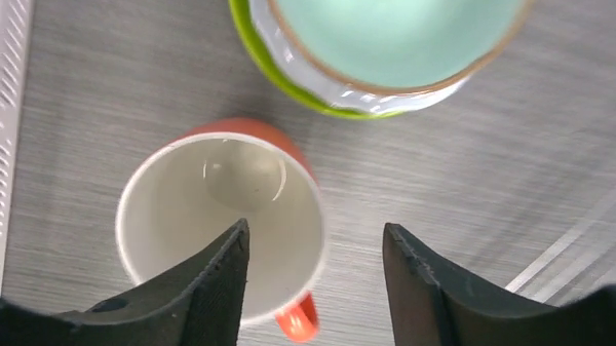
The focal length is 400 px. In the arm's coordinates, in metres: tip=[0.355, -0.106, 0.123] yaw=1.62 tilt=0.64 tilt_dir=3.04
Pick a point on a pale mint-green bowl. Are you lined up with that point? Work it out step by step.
Pale mint-green bowl: pixel (395, 11)
Going straight down, the gripper lands at: (318, 220)
Gap right in the image ≈ 0.052 m
Gap up in the image ≈ 0.090 m
Image right, in the arm's axes = (cos(yaw), sin(yaw)) = (cos(1.62), sin(1.62)) = (-0.049, 0.999)
Image up, in the arm's axes = (-sin(yaw), cos(yaw)) = (-0.999, -0.049)
Move = gap right × image right + gap up × image up = 0.052 × (-0.049, 0.999) + 0.090 × (-0.999, -0.049) = (-0.092, 0.048) m
Goal = tip + move = (0.355, -0.106) + (-0.092, 0.048) = (0.263, -0.058) m
Distance to move = √((-0.092)² + 0.048²) = 0.104 m
Lined up (within 0.02 m)? 0.104 ≥ 0.02, so no
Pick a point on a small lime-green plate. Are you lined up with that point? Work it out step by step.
Small lime-green plate: pixel (238, 1)
Going straight down, the gripper lands at: (318, 220)
Gap right in the image ≈ -0.032 m
Gap up in the image ≈ 0.093 m
Image right, in the arm's axes = (cos(yaw), sin(yaw)) = (cos(1.62), sin(1.62)) = (-0.049, 0.999)
Image up, in the arm's axes = (-sin(yaw), cos(yaw)) = (-0.999, -0.049)
Move = gap right × image right + gap up × image up = -0.032 × (-0.049, 0.999) + 0.093 × (-0.999, -0.049) = (-0.091, -0.037) m
Goal = tip + move = (0.355, -0.106) + (-0.091, -0.037) = (0.264, -0.143) m
Distance to move = √((-0.091)² + (-0.037)²) = 0.098 m
Lined up (within 0.02 m)? 0.098 ≥ 0.02, so no
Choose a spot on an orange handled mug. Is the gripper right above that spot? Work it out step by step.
Orange handled mug: pixel (236, 168)
Going straight down, the gripper lands at: (318, 220)
Gap right in the image ≈ -0.041 m
Gap up in the image ≈ -0.001 m
Image right, in the arm's axes = (cos(yaw), sin(yaw)) = (cos(1.62), sin(1.62)) = (-0.049, 0.999)
Image up, in the arm's axes = (-sin(yaw), cos(yaw)) = (-0.999, -0.049)
Move = gap right × image right + gap up × image up = -0.041 × (-0.049, 0.999) + (-0.001) × (-0.999, -0.049) = (0.003, -0.041) m
Goal = tip + move = (0.355, -0.106) + (0.003, -0.041) = (0.358, -0.147) m
Distance to move = √(0.003² + (-0.041)²) = 0.041 m
Lined up (within 0.02 m)? 0.041 ≥ 0.02, so no
